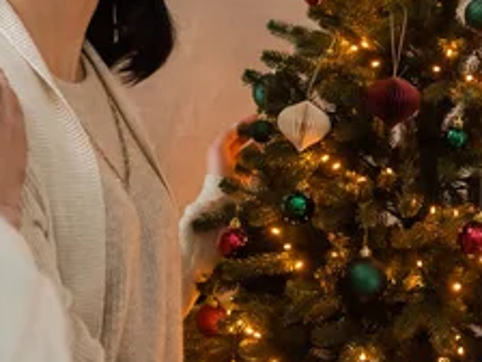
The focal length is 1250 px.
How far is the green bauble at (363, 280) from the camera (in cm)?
216.6
